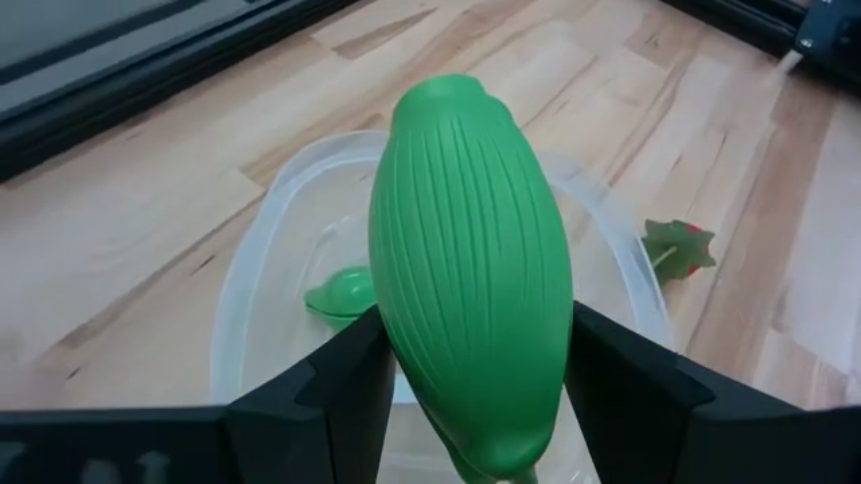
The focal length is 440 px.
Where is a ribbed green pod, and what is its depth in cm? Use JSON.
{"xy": [470, 256], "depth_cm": 7.6}
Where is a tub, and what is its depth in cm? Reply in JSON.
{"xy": [269, 269], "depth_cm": 17.5}
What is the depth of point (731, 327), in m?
0.236
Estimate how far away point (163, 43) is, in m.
0.265
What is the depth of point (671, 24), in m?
0.409
